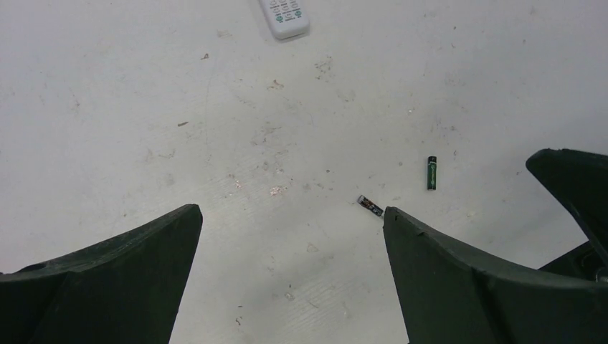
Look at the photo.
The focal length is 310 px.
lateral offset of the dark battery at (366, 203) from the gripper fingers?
Right: 81 millimetres
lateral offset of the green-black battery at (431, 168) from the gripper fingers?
Right: 166 millimetres
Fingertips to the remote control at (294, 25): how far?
About 318 millimetres
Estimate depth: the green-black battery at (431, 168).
About 390 millimetres
